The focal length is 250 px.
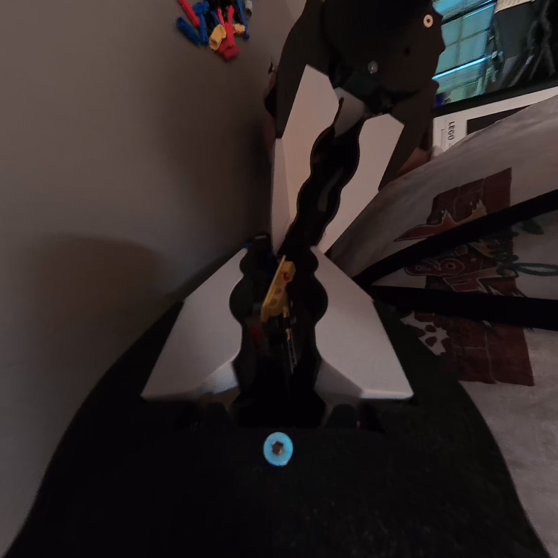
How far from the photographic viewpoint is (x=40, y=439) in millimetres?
91

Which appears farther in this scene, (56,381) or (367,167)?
(367,167)

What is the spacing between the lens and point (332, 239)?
5.93 inches

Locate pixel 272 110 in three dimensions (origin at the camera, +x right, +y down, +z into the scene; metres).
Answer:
(-0.004, -0.103, 0.150)

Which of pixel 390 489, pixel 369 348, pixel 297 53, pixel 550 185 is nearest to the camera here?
pixel 390 489

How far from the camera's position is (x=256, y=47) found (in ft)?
0.731

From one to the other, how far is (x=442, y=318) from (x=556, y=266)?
0.208ft

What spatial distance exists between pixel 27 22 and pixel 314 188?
149mm

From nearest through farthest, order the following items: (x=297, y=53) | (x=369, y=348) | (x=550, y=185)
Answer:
(x=369, y=348) → (x=297, y=53) → (x=550, y=185)

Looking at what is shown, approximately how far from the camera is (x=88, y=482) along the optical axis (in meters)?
0.049

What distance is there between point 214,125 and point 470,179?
206mm

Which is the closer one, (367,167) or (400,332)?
(400,332)

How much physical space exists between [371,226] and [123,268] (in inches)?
8.46

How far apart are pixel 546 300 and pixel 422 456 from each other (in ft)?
0.464

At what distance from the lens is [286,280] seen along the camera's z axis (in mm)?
136

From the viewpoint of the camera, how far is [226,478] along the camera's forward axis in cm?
4.6

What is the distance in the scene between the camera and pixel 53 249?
0.313 feet

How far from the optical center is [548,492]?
0.348 feet

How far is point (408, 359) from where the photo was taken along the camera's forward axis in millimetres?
72

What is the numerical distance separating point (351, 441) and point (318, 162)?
18.0 centimetres

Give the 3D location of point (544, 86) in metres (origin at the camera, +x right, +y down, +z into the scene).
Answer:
(0.571, -0.415, 0.518)

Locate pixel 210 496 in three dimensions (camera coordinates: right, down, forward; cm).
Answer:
(-1.2, 3.8, 4.4)

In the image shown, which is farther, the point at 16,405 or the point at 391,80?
the point at 391,80
